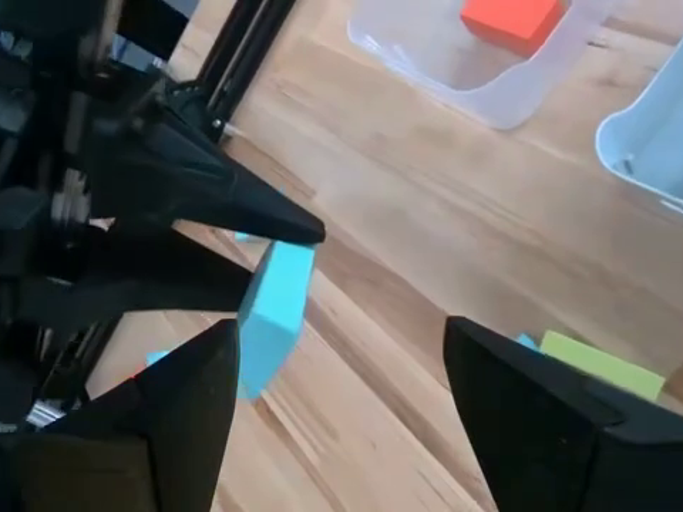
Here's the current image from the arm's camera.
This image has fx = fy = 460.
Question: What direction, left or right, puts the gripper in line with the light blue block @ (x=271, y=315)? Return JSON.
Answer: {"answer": "left"}

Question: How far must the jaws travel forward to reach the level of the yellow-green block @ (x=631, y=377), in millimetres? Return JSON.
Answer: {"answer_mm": 125}

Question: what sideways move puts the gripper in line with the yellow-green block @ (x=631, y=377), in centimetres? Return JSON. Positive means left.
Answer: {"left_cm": -17.6}

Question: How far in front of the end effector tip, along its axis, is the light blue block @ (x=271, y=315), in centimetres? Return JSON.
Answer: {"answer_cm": 1.4}

